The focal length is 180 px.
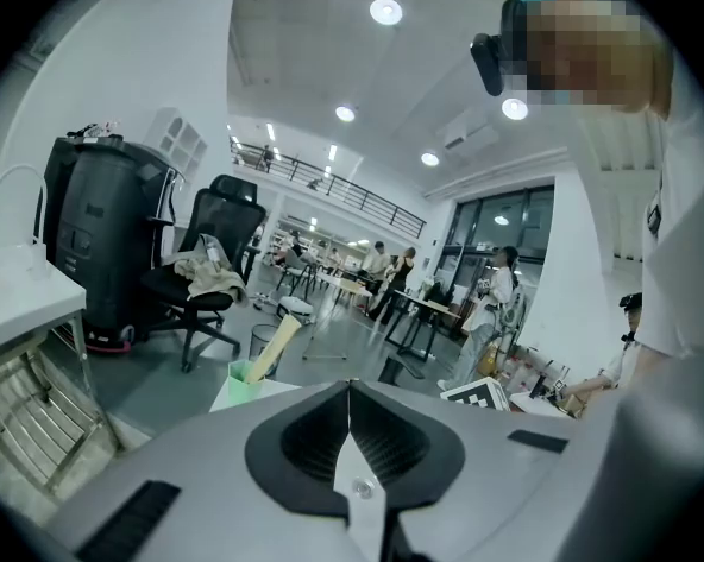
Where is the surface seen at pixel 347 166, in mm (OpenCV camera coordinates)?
(-148, -4391, 6254)

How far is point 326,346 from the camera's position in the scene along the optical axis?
5.759ft

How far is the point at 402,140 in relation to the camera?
4925 mm

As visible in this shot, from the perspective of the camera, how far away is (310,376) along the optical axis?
1.206m

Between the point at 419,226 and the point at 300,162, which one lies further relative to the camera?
the point at 419,226

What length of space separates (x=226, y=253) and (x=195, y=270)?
30.6cm

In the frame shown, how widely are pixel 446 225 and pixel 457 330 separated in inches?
144.59

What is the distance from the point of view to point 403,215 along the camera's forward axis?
260.61 inches

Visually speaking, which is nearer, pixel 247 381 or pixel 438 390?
pixel 247 381

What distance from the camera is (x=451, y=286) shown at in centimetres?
494.5

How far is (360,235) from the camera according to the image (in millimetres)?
6532

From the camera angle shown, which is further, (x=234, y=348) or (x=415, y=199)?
(x=415, y=199)

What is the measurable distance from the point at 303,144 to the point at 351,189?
8.266ft

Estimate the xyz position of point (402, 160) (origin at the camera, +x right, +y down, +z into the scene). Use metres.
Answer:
(1.825, -4.357, 5.716)

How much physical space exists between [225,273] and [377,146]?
671.5cm

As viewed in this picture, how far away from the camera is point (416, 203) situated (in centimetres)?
666.5

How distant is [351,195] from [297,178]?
195.1 centimetres

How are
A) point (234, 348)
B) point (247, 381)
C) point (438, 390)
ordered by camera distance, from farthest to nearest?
1. point (438, 390)
2. point (234, 348)
3. point (247, 381)

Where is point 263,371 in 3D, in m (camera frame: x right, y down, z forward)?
(-0.163, 0.166, 0.287)

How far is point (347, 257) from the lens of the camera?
657.2 cm

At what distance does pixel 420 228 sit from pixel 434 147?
9.839 ft

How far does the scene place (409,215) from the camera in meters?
6.658

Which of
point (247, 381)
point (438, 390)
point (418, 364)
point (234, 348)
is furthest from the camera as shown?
point (418, 364)
